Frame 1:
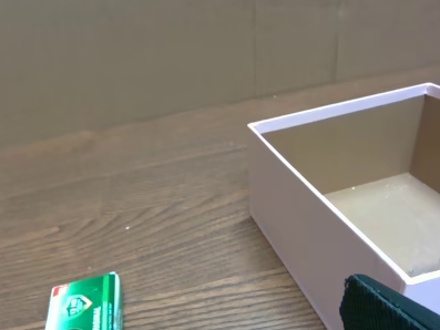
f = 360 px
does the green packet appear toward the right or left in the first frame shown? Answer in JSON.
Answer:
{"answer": "left"}
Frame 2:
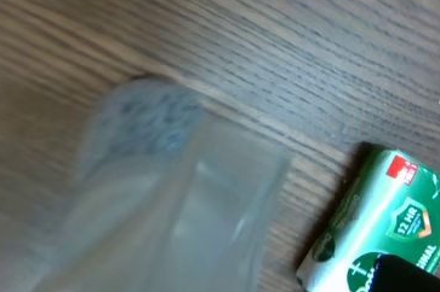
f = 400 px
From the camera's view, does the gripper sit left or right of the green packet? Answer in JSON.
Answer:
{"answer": "left"}
